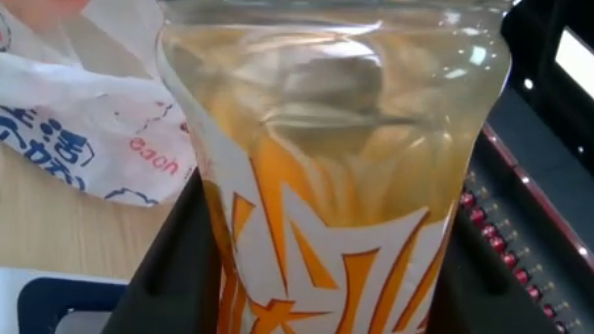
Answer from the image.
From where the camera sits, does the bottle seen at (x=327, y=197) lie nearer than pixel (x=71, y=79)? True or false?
true
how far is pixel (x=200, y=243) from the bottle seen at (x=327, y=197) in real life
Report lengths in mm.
33mm
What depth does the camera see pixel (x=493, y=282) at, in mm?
83mm
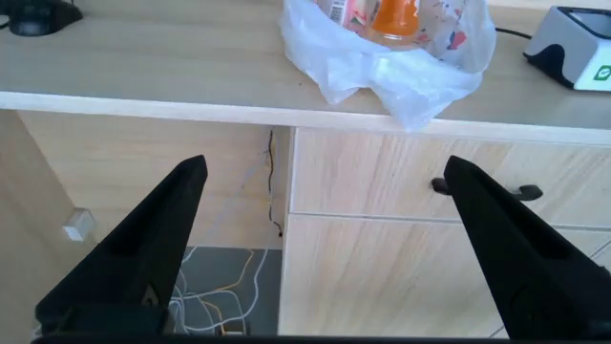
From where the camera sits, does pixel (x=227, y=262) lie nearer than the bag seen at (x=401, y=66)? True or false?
false
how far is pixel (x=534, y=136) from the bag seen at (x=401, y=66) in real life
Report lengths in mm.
172mm
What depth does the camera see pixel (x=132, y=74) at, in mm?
338mm
